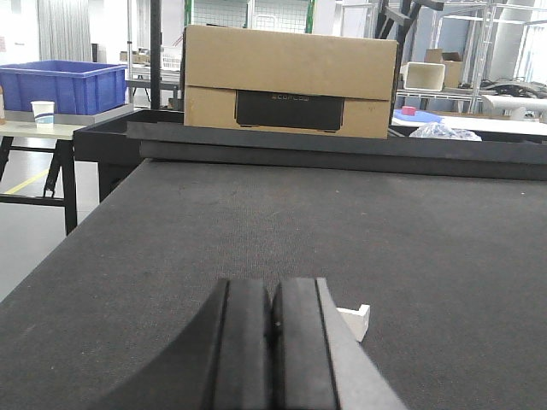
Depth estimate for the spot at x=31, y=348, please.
around 34.2 centimetres
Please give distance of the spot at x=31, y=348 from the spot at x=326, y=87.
around 75.3 centimetres
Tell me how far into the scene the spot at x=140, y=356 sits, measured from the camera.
around 34.0 centimetres
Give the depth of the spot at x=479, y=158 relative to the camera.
around 95.4 centimetres
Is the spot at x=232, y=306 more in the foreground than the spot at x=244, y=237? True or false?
true
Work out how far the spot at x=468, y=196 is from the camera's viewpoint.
around 82.0 centimetres
